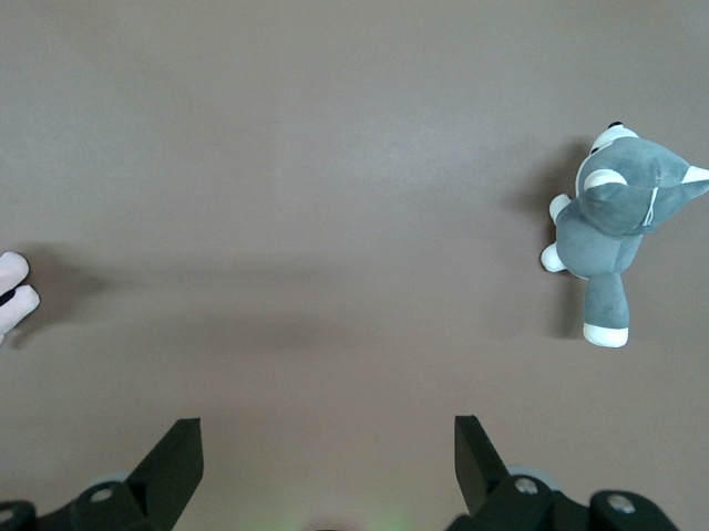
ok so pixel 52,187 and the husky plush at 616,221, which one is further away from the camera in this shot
pixel 52,187
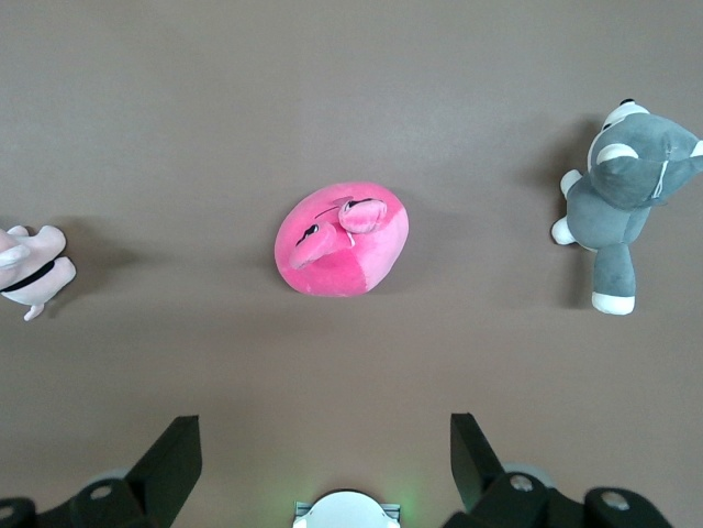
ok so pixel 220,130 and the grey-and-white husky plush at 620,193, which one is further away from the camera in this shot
pixel 220,130
